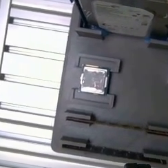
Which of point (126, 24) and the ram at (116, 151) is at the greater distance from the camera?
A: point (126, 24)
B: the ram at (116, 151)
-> B
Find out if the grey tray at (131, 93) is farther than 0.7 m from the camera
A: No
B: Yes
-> A
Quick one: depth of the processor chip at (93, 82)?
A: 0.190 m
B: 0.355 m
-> B
